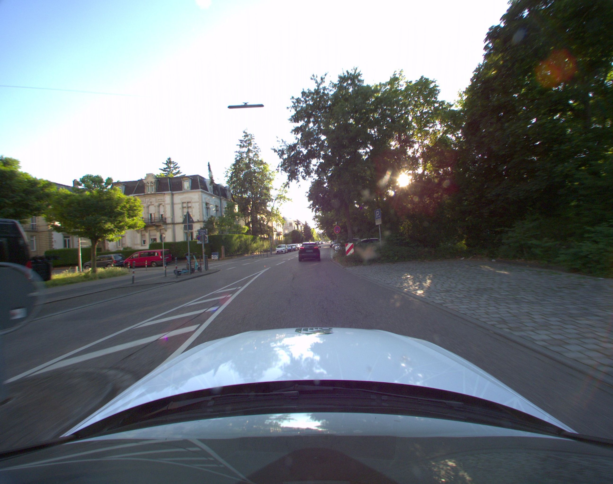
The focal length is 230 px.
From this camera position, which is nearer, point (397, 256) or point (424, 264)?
point (424, 264)

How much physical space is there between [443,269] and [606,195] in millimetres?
5292

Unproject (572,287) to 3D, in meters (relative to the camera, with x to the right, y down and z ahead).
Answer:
(6.70, 1.20, 5.87)

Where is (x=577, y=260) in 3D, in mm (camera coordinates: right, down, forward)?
(8612, 644, 7402)

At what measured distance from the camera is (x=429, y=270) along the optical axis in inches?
404

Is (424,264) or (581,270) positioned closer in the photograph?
(581,270)

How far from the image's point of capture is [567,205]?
9.69 m

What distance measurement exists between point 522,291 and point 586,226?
3.74m

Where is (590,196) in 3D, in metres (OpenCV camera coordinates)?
(9.21, -1.42, 7.54)

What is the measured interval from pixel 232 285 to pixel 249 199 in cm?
3737

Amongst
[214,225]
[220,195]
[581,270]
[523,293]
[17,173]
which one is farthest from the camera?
[220,195]

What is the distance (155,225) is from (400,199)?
35.6 meters

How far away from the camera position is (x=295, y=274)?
11364mm

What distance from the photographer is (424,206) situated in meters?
13.5

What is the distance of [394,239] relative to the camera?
14.4m

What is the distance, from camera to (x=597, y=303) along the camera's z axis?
450 centimetres

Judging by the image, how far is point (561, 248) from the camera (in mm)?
9285

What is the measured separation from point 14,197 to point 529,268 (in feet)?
69.8

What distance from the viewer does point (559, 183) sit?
1004 cm

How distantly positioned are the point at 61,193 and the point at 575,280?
2117cm

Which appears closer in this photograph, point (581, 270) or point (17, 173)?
point (581, 270)

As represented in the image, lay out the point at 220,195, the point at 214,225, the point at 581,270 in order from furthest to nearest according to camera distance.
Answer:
the point at 220,195 → the point at 214,225 → the point at 581,270

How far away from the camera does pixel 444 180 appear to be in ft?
44.8
